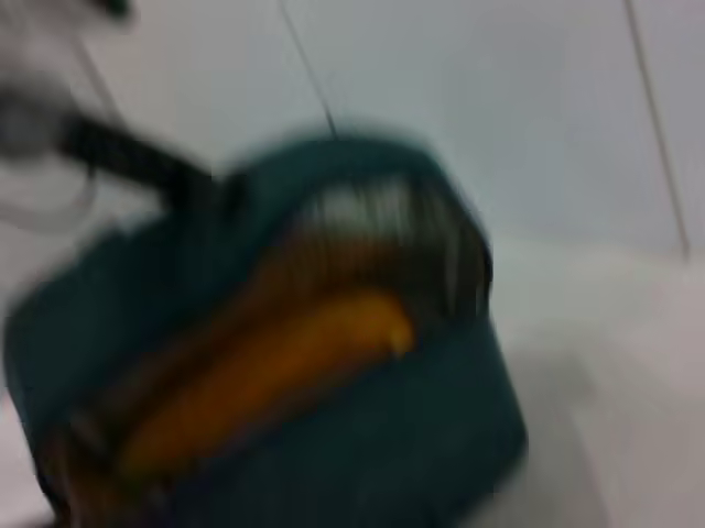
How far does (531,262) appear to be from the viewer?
1.921 ft

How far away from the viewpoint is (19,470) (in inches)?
22.71

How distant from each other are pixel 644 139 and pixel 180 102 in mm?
758

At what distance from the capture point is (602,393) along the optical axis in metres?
0.397

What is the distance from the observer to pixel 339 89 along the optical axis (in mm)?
685

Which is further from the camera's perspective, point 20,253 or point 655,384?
point 20,253

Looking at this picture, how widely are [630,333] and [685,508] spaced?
162 mm

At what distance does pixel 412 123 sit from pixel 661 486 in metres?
0.396

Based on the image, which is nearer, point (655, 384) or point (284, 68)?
point (655, 384)

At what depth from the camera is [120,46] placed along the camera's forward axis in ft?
3.575

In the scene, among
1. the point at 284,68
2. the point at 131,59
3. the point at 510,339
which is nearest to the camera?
the point at 510,339

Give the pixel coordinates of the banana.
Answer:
(266, 385)

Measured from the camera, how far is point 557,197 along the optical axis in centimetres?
52.5

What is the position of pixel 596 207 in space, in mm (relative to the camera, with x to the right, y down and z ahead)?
(176, -44, 500)

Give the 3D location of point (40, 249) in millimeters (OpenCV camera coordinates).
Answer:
(-641, -34, 1350)

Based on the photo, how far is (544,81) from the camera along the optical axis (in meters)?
0.477

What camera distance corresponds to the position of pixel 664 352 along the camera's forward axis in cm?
41.4

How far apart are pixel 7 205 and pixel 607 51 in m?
1.222
